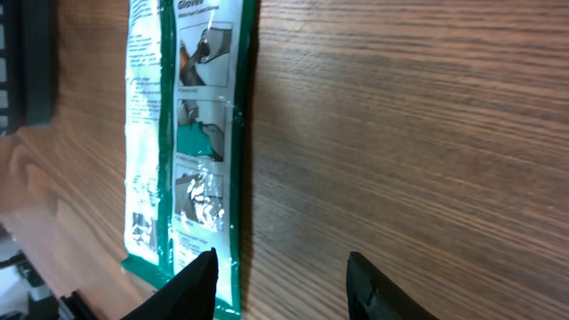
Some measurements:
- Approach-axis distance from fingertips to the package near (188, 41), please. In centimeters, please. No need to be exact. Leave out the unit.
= 14
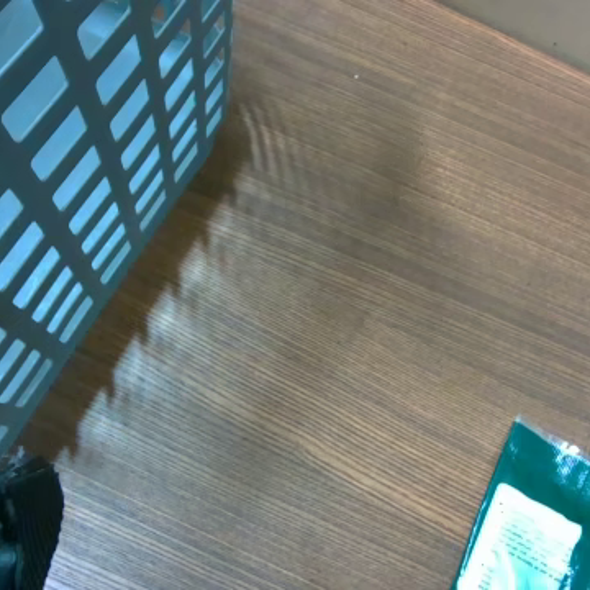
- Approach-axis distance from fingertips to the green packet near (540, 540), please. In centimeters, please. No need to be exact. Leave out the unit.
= 14
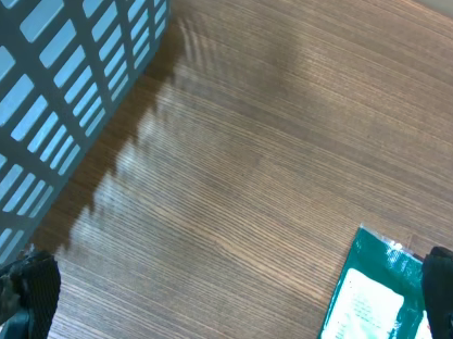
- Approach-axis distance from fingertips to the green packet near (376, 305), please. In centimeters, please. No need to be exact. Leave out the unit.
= 14
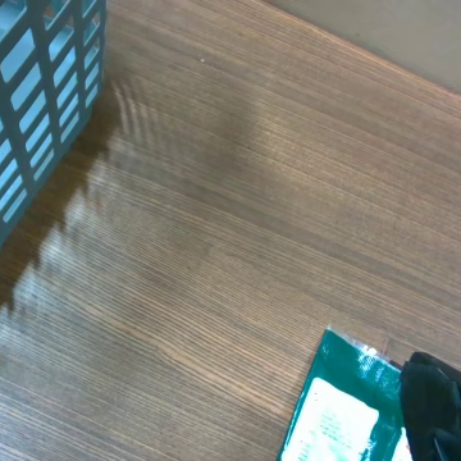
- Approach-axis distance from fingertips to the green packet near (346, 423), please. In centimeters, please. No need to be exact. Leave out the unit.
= 14
